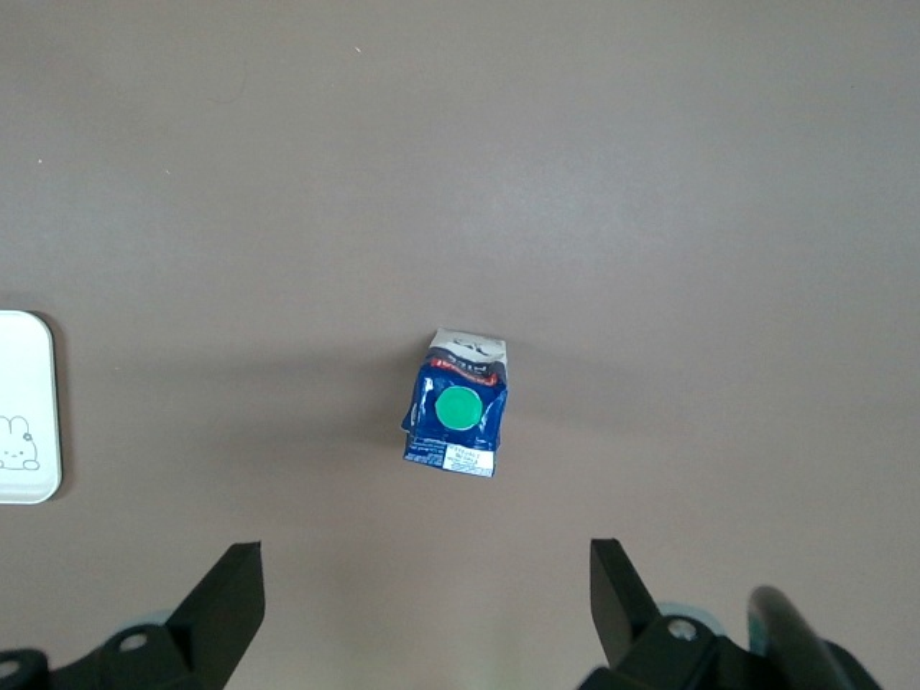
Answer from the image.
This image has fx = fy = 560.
- please estimate depth for the blue milk carton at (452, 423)
(in m) Round it. Leave out the unit.
= 0.41
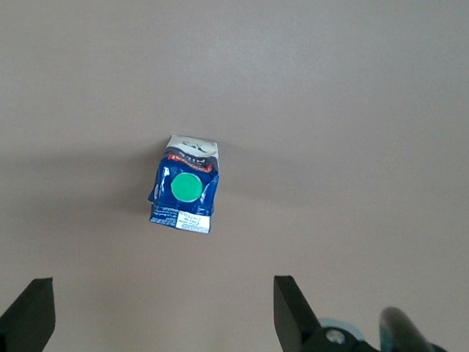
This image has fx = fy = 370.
- please estimate depth for the blue milk carton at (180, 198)
(in m) Round it. Leave out the unit.
= 0.41
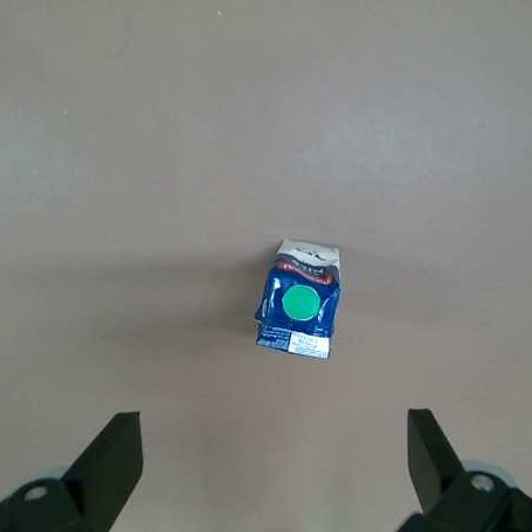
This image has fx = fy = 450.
- please estimate depth for the blue milk carton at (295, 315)
(in m) Round it. Leave out the unit.
= 0.41
